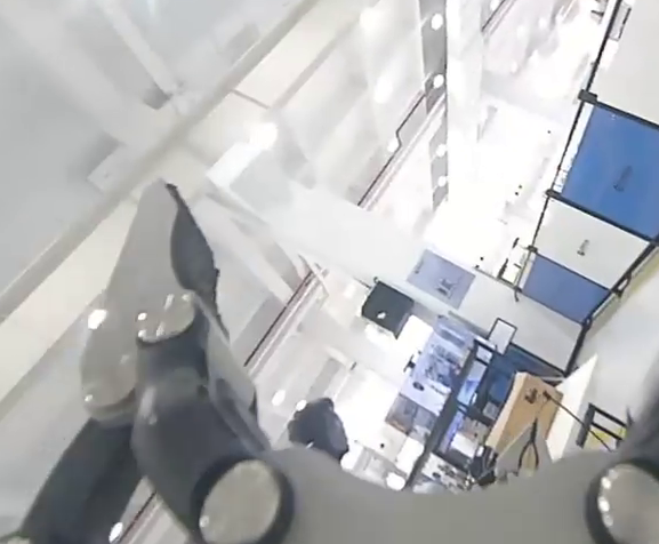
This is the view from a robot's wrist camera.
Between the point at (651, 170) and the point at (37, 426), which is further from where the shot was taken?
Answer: the point at (37, 426)
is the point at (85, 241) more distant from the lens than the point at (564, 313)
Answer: no
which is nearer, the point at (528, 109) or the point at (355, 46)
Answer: the point at (355, 46)
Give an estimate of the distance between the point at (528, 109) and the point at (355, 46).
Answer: 2.19 m
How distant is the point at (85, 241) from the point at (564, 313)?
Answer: 3.65 m
